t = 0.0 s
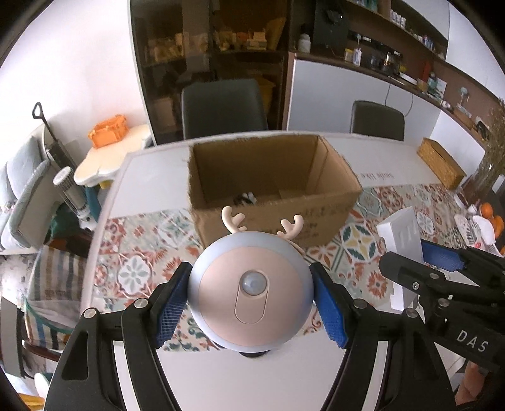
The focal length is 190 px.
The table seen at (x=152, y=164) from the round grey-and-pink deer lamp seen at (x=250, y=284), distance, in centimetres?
54.7
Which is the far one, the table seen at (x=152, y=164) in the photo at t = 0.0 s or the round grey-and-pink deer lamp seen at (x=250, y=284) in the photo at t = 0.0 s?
table
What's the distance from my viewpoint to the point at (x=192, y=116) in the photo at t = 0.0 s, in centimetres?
77.1
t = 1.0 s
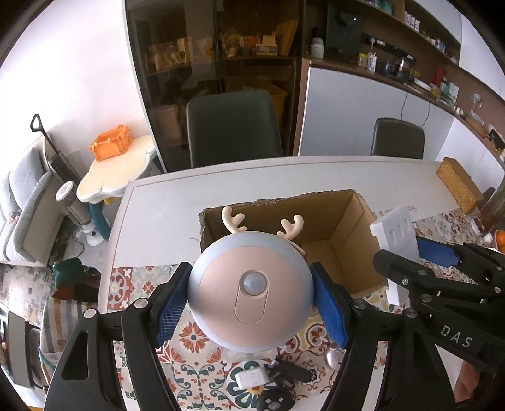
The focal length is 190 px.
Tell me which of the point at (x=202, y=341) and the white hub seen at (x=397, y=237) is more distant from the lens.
point at (x=202, y=341)
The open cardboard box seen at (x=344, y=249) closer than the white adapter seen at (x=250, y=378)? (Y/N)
N
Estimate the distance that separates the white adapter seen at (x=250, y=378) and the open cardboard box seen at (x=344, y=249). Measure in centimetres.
26.8
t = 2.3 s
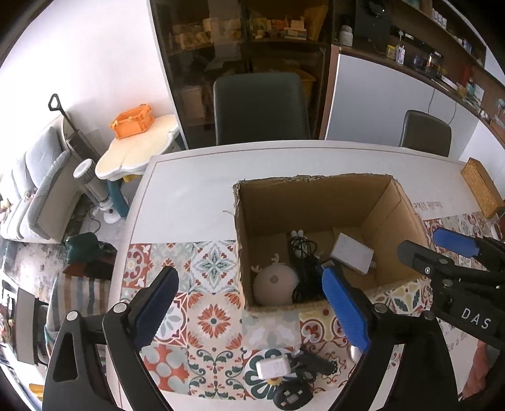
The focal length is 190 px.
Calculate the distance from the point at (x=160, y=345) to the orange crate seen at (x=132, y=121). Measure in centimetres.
131.6
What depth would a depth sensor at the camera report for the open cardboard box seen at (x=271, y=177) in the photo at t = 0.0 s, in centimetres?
38.1
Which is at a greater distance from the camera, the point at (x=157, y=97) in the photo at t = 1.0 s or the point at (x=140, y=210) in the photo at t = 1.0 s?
point at (x=157, y=97) in the photo at t = 1.0 s
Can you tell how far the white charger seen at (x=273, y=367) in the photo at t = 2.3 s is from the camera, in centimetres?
19.7
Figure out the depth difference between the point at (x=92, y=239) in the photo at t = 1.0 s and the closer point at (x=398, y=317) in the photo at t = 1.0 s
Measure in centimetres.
111.1
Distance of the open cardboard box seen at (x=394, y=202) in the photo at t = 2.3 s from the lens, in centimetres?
23.1
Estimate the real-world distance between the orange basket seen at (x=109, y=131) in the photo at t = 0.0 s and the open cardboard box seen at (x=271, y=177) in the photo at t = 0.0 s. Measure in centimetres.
133.2
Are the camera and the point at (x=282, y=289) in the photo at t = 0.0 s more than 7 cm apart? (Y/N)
Y
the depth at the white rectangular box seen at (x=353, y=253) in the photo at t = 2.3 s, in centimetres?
29.4
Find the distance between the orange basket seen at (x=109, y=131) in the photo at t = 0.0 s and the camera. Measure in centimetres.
101.6
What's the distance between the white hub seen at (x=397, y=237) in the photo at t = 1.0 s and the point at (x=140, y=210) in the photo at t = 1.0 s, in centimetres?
52.9
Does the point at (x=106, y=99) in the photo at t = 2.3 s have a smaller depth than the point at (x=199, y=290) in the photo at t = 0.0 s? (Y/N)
N
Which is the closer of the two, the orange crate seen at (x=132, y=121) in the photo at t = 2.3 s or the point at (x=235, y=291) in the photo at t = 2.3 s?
point at (x=235, y=291) in the photo at t = 2.3 s
